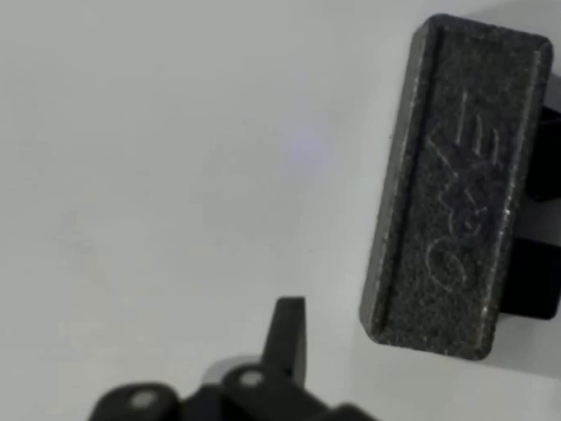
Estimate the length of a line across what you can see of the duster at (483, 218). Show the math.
True size ≈ 12.5 cm
Edge pixels: (457, 357), (520, 31)
Size in the image = √((520 − 457)² + (357 − 31)²) = 332 px
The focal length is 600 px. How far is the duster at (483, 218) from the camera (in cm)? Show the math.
Distance from the camera = focal length × true size / size in the image = 600 × 12.5 / 332 = 22.6 cm
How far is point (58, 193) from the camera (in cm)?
22.3
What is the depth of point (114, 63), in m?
0.221
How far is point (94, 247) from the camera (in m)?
0.229
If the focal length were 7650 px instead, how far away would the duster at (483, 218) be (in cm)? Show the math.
Distance from the camera = focal length × true size / size in the image = 7650 × 12.5 / 332 = 288.0 cm
